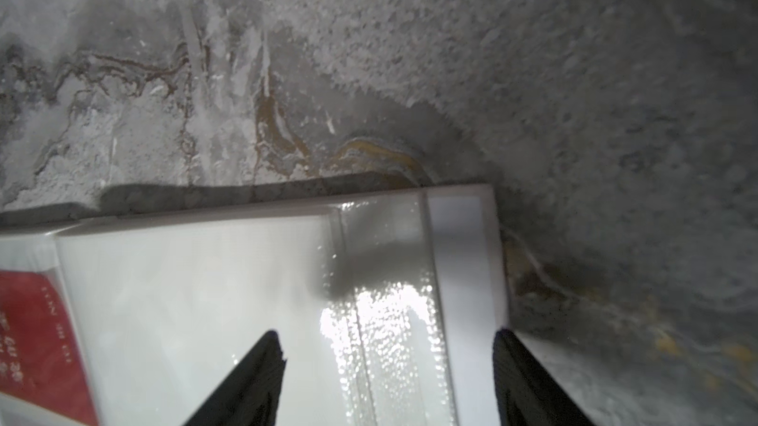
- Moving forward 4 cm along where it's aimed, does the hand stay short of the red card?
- Yes
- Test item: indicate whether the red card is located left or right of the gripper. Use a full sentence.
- From the hand's current position, the red card is to the left.
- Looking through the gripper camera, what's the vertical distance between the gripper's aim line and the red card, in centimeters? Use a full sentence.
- In tool coordinates, the vertical delta from the gripper's pointing axis to the red card is 9.3 cm down.
